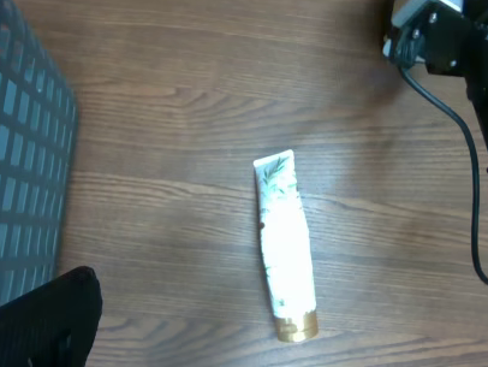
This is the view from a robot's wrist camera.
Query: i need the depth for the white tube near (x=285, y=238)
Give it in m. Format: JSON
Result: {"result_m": 0.444}
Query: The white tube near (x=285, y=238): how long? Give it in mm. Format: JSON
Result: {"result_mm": 214}
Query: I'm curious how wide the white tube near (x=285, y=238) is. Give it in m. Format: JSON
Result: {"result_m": 0.056}
